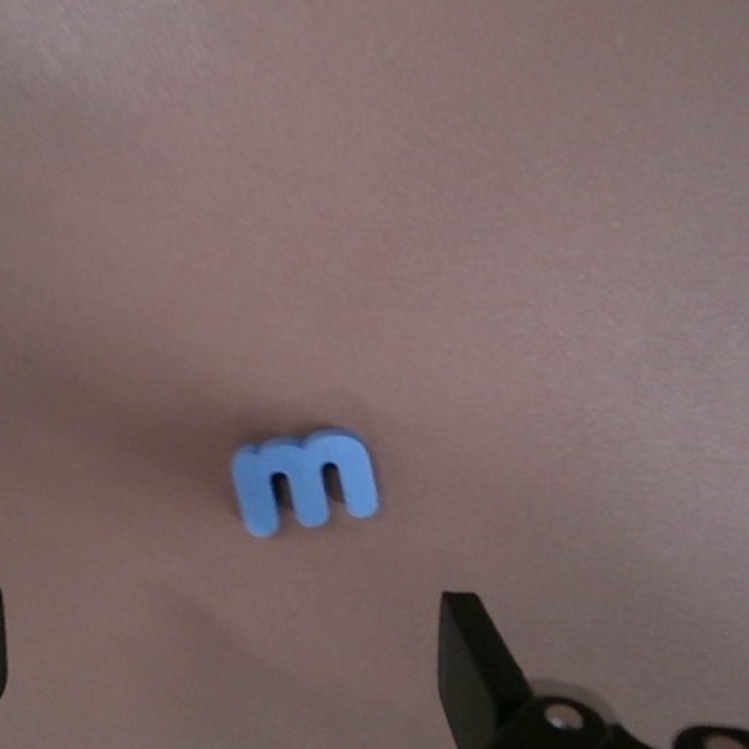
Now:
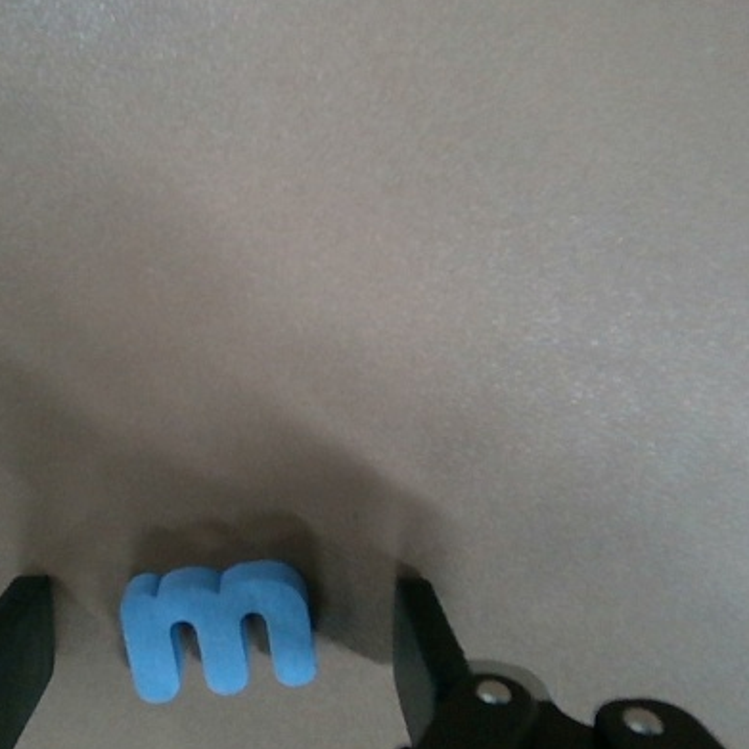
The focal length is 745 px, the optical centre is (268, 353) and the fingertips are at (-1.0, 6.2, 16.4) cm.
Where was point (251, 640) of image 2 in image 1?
[329, 483]
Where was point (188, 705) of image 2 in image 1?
[285, 536]
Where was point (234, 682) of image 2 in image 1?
[318, 517]
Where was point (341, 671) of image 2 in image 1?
[398, 506]
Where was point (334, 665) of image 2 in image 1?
[392, 501]
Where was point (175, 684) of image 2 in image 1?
[275, 520]
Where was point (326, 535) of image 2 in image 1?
[376, 404]
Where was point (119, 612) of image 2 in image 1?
[230, 469]
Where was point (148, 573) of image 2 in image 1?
[250, 440]
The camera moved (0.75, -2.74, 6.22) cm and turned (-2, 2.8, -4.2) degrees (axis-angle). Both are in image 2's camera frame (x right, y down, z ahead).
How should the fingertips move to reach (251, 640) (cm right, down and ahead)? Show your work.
Match in image 1: (329, 483)
Lens distortion: small
Without the rotation = (329, 483) rotated by (2, -2.8, 4.2) degrees = (284, 459)
Disparity in y = 459 - 640 = -181 px
Pixels from centre = 459 - 353 = 106 px
Depth = (focal length × move down - pixels from centre × move ahead) / disparity = (745 × (-2.74) - 106 × 6.22) / (-181) = (-2041.3 - 659.32) / (-181) = -2700.62 / (-181) = 14.9 cm
Right of the camera = (x - centre x) × depth / focal length = (251 - 268) × 14.9 / 745 = -0.3 cm
Down from the camera = (y - centre y) × depth / focal length = (640 - 353) × 14.9 / 745 = 5.7 cm
Offset = (right, down, depth) - fingertips = (-0.3, 5.7, 14.9) - (-1.0, 6.2, 16.4) = (0.7, -0.5, -1.5) cm
Between the fingers? yes
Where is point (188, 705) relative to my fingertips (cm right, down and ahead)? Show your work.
Match in image 1: (285, 536)
Lens distortion: small
Without the rotation = (285, 536) rotated by (2, -2.8, 4.2) degrees = (236, 508)
Disparity in y = 508 - 705 = -197 px
Pixels from centre = 508 - 353 = 155 px
Depth = (focal length × move down - pixels from centre × move ahead) / disparity = (745 × (-2.74) - 155 × 6.22) / (-197) = (-2041.3 - 964.1) / (-197) = -3005.4 / (-197) = 15.3 cm
Right of the camera = (x - centre x) × depth / focal length = (188 - 268) × 15.3 / 745 = -1.6 cm
Down from the camera = (y - centre y) × depth / focal length = (705 - 353) × 15.3 / 745 = 7.2 cm
Offset = (right, down, depth) - fingertips = (-1.6, 7.2, 15.3) - (-1.0, 6.2, 16.4) = (-0.6, 1.0, -1.1) cm
Between the fingers? yes
